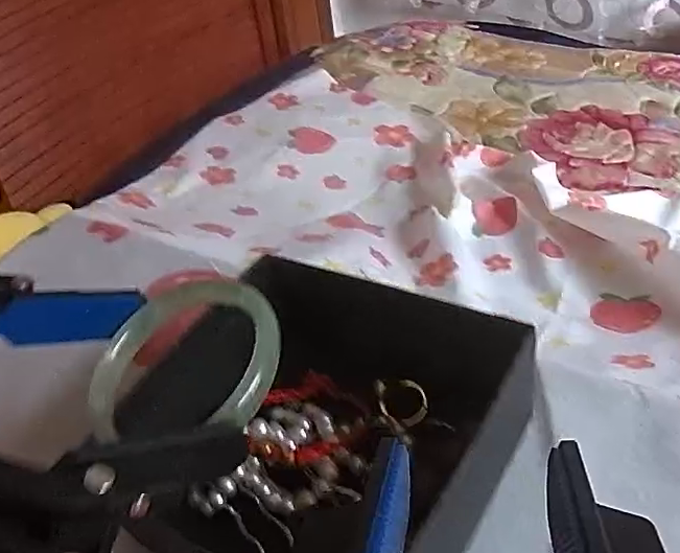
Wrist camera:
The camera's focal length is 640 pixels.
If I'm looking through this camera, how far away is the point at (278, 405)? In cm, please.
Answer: The depth is 28.6cm.
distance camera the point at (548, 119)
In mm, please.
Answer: 1043mm, roughly.
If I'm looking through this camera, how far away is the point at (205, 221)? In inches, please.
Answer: 30.2in, roughly.
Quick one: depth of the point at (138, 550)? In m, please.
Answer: 0.244m.
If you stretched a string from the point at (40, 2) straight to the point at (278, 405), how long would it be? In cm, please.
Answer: About 87.1cm, straight-line.
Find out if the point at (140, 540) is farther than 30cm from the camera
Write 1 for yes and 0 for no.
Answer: 0
